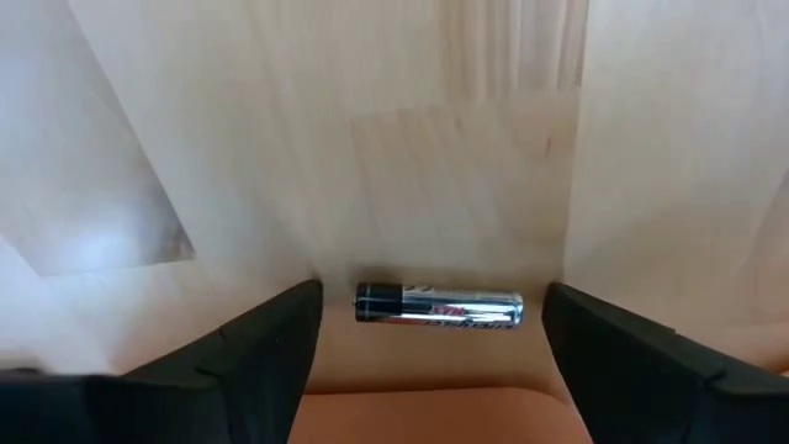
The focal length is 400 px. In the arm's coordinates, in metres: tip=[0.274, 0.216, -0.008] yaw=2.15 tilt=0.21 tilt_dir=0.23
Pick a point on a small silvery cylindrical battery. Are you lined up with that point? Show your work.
Small silvery cylindrical battery: pixel (396, 304)
Going straight down, the gripper lands at: (435, 291)
Error right in the image ≈ -0.010 m
Error up in the image ≈ 0.005 m (measured parallel to the ground, though from here the point appears below the landing spot)
Image right, in the arm's axes = (cos(yaw), sin(yaw)) = (cos(2.15), sin(2.15)) = (-0.547, 0.837)
Image up, in the arm's axes = (-sin(yaw), cos(yaw)) = (-0.837, -0.547)
Move = error right × image right + error up × image up = -0.010 × (-0.547, 0.837) + 0.005 × (-0.837, -0.547) = (0.001, -0.011) m
Goal = tip + move = (0.274, 0.216) + (0.001, -0.011) = (0.275, 0.205) m
Distance to move = √(0.001² + (-0.011)²) = 0.011 m
Lined up (within 0.02 m)? 0.011 < 0.02, so yes
